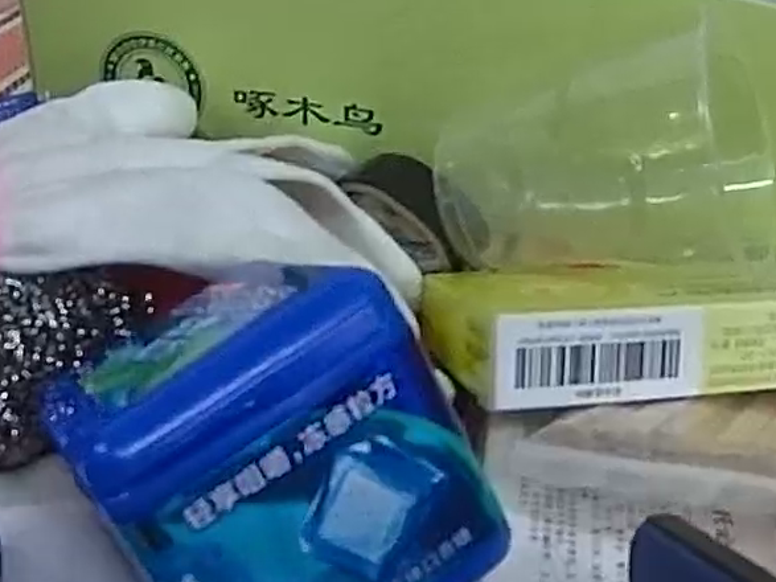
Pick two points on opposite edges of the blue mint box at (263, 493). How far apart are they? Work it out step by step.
Actual size ≈ 5.3 cm
Opposite edges: (143, 571), (437, 383)
Size in the image = sqrt((437 - 143)^2 + (571 - 383)^2) = 349 px
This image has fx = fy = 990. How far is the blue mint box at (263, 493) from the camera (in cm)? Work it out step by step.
Depth = focal length * actual size / size in the image = 990 * 5.3 / 349 = 15.0 cm
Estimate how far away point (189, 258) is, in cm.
19.6
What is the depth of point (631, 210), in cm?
27.8
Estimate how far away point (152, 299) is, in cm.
20.2
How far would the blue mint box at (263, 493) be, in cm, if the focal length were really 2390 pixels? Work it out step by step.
Depth = focal length * actual size / size in the image = 2390 * 5.3 / 349 = 36.3 cm
